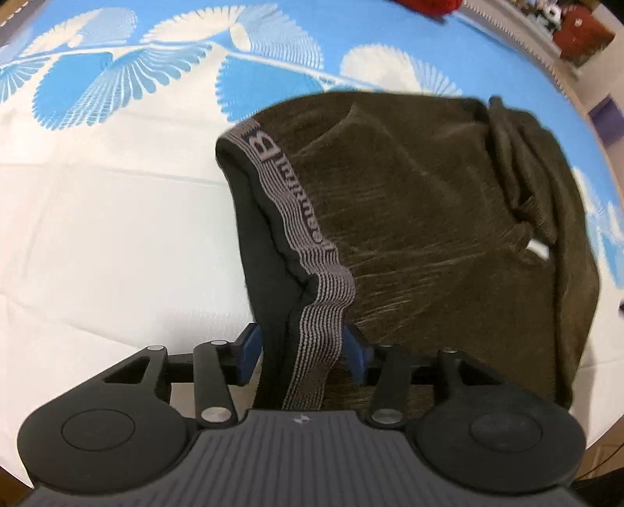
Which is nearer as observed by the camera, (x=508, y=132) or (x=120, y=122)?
(x=120, y=122)

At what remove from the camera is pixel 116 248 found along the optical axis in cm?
20.8

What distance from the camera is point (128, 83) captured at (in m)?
0.249

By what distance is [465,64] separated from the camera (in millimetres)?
451

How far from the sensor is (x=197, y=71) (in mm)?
275

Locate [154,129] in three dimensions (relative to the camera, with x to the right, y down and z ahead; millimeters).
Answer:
(-153, -131, 243)

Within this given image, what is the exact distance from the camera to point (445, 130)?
0.305 metres

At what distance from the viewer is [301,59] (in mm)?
320

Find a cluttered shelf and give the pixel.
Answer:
[577, 35]

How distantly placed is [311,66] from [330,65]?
0.030 meters

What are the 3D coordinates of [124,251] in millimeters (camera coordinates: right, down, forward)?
(-151, -6, 209)

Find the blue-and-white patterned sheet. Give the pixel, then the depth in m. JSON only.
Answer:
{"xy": [97, 218], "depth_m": 0.209}

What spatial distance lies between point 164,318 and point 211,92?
24.1 centimetres

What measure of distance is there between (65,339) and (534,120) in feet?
2.525

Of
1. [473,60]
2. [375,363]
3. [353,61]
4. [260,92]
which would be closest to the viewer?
[375,363]

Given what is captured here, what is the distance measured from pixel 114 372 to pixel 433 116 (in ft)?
1.262

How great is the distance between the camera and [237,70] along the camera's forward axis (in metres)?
0.289

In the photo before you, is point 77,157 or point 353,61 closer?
point 77,157

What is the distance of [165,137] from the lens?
0.244 meters
